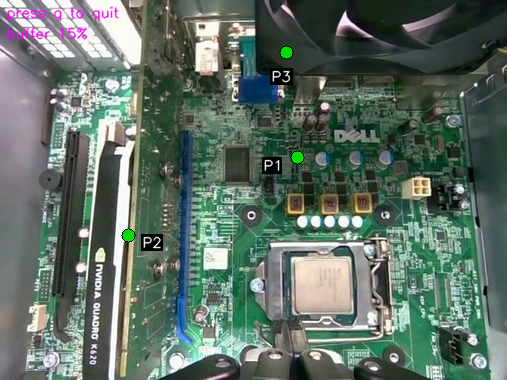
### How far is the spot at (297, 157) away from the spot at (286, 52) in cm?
6.9

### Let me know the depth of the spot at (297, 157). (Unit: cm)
18.1

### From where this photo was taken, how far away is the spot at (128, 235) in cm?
10.5

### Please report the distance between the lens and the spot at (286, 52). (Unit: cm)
12.2

